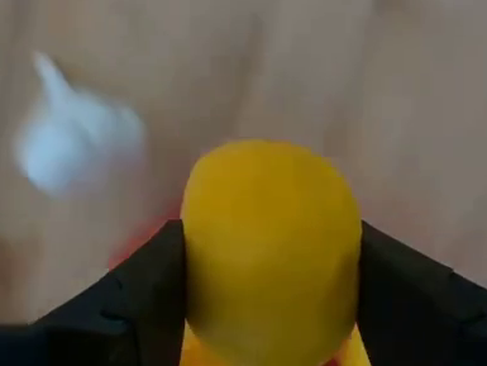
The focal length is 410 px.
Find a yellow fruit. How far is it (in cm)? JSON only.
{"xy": [271, 212], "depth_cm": 8.4}
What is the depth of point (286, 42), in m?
0.218
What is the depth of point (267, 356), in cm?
8.4
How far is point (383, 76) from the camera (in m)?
0.222
